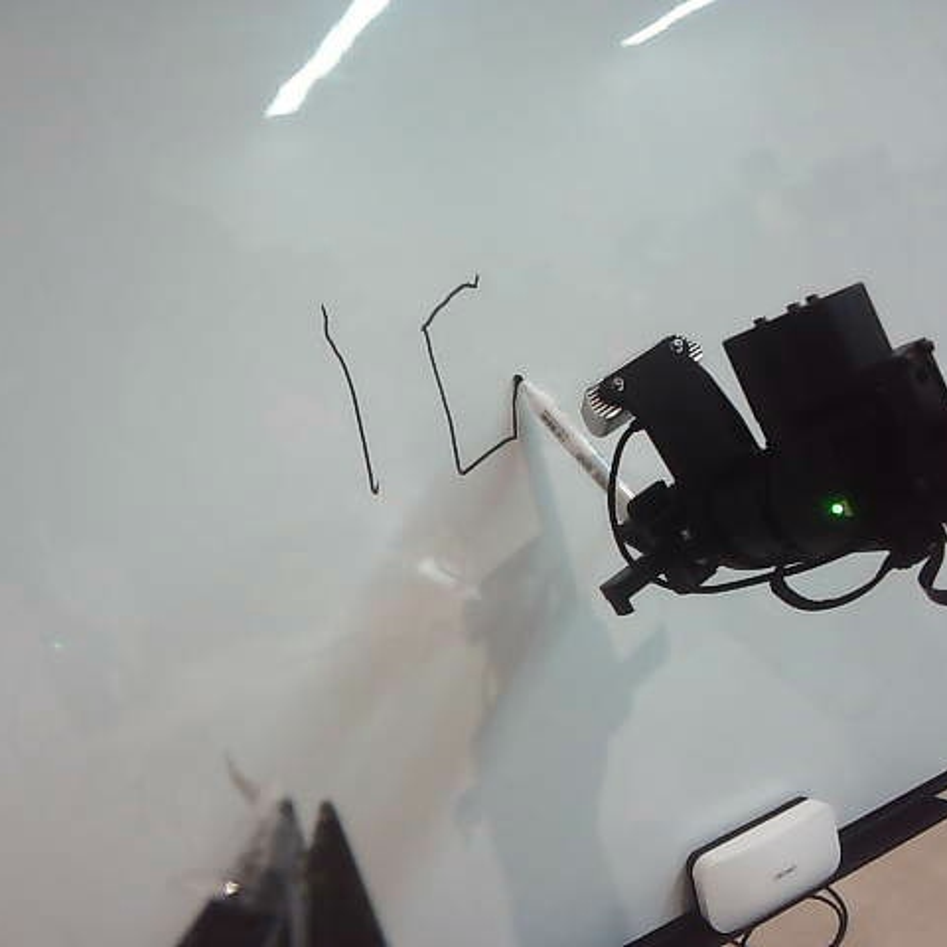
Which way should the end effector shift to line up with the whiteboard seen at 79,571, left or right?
Left, that's it.
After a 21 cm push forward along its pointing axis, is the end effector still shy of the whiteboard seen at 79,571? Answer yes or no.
Yes
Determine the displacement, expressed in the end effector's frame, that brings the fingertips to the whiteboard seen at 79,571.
Move 16.9 cm left, 21.5 cm down and 35.4 cm forward.
